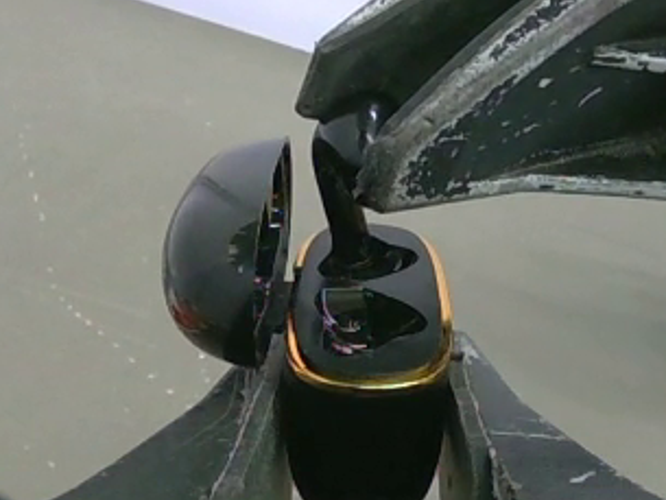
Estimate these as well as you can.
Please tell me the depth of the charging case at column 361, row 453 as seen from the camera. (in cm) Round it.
That's 12 centimeters.
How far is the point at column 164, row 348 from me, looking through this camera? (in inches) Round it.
The depth is 19 inches.
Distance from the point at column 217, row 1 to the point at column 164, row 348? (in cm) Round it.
Just about 51 centimeters.
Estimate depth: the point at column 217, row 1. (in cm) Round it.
The depth is 88 centimeters.
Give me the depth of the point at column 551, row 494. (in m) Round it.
Roughly 0.08 meters from the viewpoint.
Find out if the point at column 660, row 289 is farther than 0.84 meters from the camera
no
